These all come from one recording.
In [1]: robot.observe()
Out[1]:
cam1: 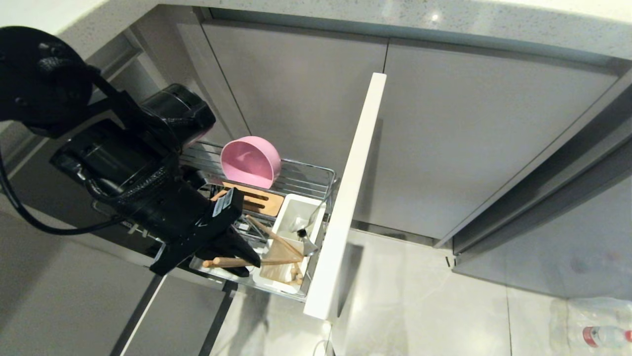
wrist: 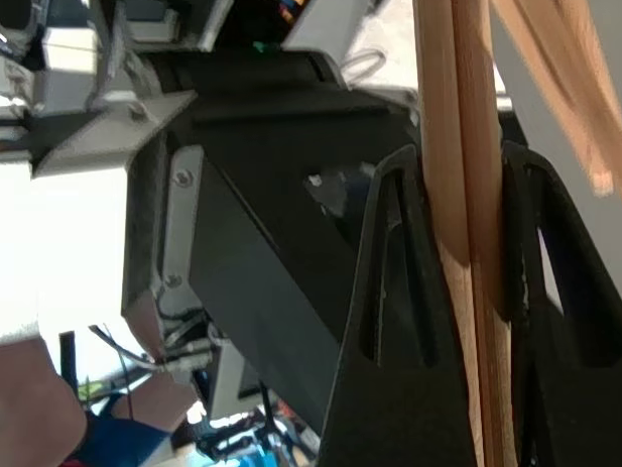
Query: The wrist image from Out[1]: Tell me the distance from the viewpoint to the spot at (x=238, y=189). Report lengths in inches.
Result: 15.7 in
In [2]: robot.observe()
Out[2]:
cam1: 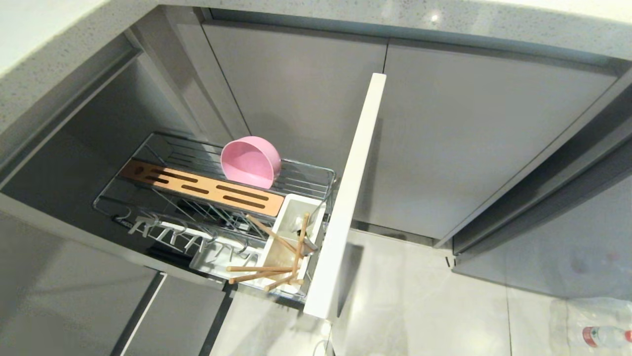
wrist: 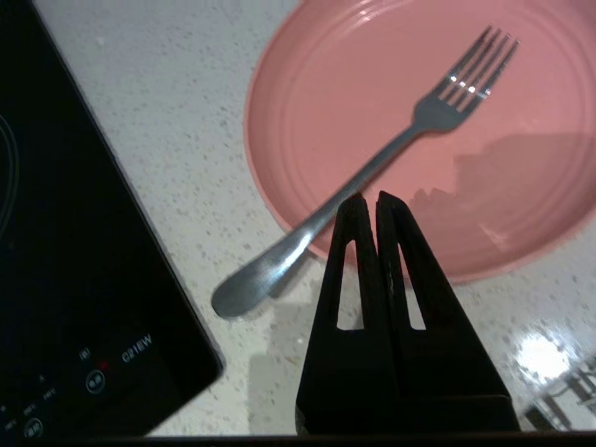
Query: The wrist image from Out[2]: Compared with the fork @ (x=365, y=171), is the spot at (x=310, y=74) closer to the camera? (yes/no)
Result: no
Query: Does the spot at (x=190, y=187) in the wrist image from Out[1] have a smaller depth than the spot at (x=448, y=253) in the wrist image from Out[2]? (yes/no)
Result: no
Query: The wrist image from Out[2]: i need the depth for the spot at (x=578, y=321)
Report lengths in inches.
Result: 6.7 in
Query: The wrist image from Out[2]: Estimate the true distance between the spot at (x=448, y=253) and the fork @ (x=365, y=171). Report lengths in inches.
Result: 2.3 in
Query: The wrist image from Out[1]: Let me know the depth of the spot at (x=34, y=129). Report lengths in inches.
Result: 15.8 in
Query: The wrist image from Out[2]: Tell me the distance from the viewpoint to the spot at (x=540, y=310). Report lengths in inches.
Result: 6.9 in
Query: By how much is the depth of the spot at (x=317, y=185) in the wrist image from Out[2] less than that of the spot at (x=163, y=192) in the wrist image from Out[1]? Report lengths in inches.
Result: 8.6 in
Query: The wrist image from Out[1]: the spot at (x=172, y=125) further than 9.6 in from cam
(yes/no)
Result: yes
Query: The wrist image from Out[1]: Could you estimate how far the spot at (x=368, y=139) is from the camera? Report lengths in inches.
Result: 18.3 in
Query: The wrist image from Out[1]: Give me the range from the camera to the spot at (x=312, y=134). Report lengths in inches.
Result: 17.9 in
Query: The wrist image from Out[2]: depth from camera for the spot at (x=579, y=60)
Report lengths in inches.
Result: 7.4 in
